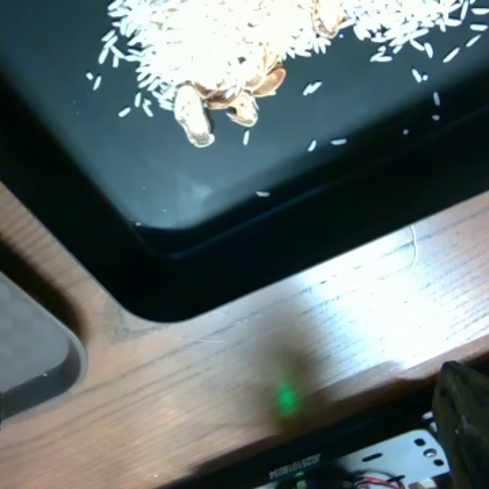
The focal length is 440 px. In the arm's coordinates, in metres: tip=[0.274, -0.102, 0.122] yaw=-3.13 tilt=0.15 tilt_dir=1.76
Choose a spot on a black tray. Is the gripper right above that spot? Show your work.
Black tray: at (105, 171)
Spot straight below the gripper: (201, 161)
Gap right in the image ≈ -0.046 m
Gap up in the image ≈ -0.005 m
Image right, in the arm's axes = (cos(yaw), sin(yaw)) = (cos(-3.13), sin(-3.13)) = (-1.000, -0.012)
Image up, in the arm's axes = (-sin(yaw), cos(yaw)) = (0.012, -1.000)
Move = gap right × image right + gap up × image up = -0.046 × (-1.000, -0.012) + (-0.005) × (0.012, -1.000) = (0.046, 0.006) m
Goal = tip + move = (0.274, -0.102) + (0.046, 0.006) = (0.320, -0.096) m
Distance to move = √(0.046² + 0.006²) = 0.046 m
Lined up (within 0.02 m)? 0.046 ≥ 0.02, so no
